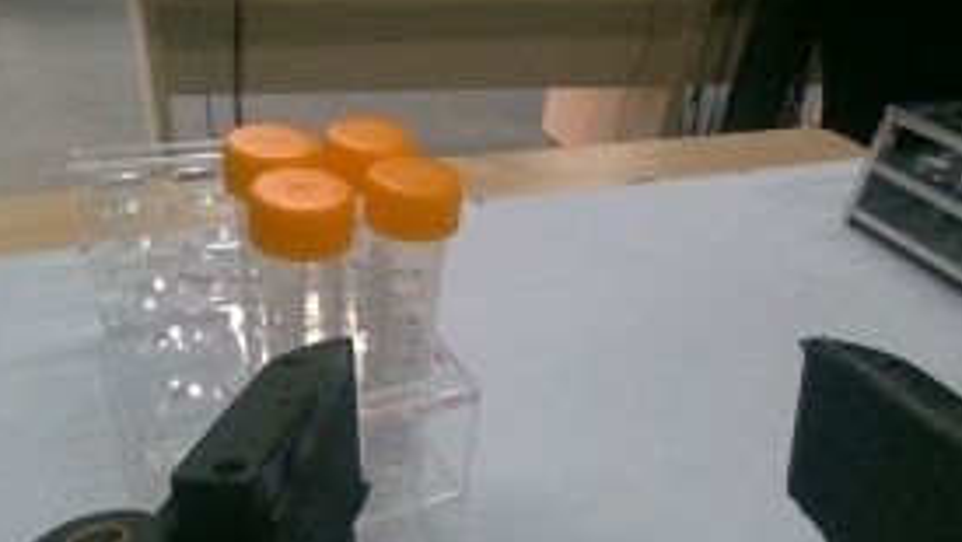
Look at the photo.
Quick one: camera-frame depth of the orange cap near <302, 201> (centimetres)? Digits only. 14.7
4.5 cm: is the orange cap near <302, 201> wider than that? no
